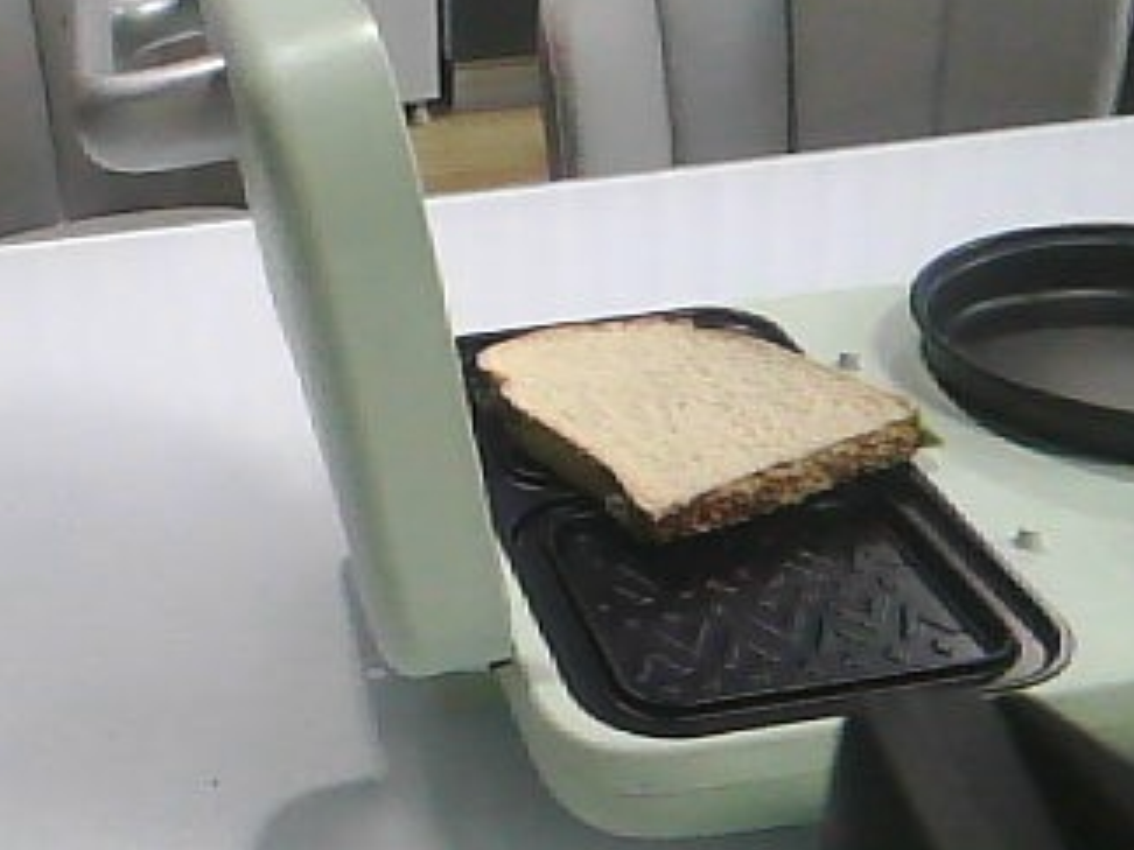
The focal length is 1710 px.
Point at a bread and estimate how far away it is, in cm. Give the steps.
Pixel: (694, 428)
Endpoints: (518, 443), (904, 400)
Span in the image = √((904 - 518)² + (443 - 400)²) = 388 px
Physical span ≈ 12.3 cm
Distance = focal length · physical span / span in the image = 1710 · 12.3 / 388 = 54.2 cm
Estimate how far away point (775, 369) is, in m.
0.58
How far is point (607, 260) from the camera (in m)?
0.86
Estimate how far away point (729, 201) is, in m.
0.93
